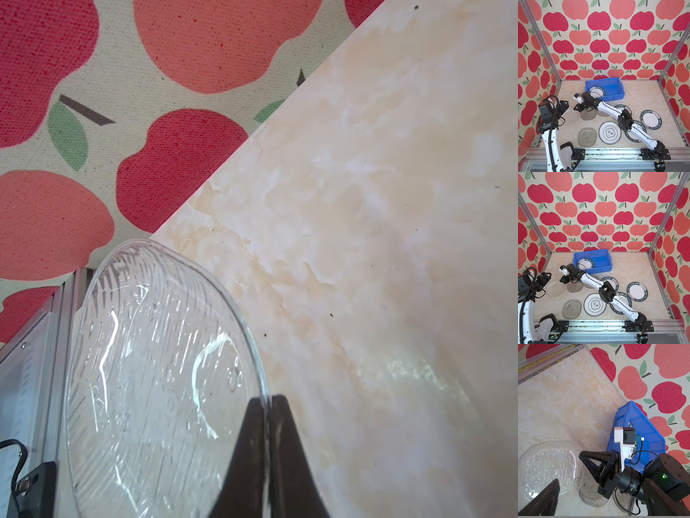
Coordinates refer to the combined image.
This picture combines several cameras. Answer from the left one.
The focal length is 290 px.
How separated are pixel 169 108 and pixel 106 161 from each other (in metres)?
0.09

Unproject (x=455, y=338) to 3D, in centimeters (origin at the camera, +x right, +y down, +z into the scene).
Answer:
(8.8, 3.3, 12.8)

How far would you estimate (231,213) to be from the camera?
0.25 meters

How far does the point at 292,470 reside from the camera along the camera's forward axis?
6.6cm

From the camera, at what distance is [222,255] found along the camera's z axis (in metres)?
0.24

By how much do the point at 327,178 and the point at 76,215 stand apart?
0.31 metres

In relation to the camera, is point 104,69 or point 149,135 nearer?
point 104,69

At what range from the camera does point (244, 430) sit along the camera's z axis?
79 mm

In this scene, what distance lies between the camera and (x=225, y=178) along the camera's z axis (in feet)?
0.89

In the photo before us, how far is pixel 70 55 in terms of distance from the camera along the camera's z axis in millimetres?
241

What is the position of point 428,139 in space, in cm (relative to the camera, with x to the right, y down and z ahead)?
(9.9, -6.6, 16.4)

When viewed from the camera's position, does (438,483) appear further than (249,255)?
No

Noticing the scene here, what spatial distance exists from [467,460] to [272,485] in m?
0.09

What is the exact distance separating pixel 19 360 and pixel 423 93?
22.51 inches

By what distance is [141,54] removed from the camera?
0.26m

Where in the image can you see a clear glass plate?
(162,381)

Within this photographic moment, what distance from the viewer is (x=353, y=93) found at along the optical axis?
209 millimetres

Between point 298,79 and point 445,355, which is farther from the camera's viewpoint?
point 298,79
